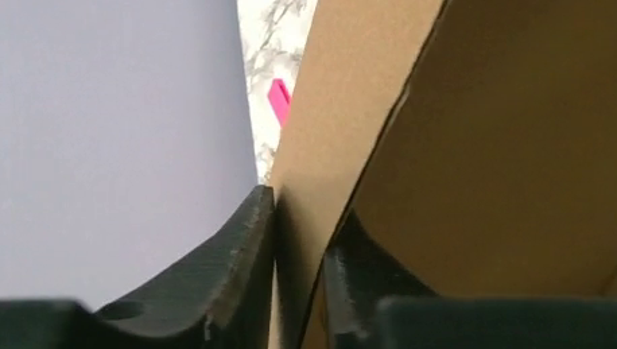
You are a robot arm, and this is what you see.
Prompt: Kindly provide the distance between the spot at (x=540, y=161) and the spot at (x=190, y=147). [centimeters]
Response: Estimated: 52 centimeters.

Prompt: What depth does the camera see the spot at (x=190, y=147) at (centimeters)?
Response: Roughly 66 centimeters from the viewpoint.

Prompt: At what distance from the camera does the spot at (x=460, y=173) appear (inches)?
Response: That's 7 inches.

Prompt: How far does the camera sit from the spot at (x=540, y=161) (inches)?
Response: Close to 7 inches.

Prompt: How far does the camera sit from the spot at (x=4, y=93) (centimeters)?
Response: Somewhere near 59 centimeters.

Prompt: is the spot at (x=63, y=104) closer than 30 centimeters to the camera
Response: no

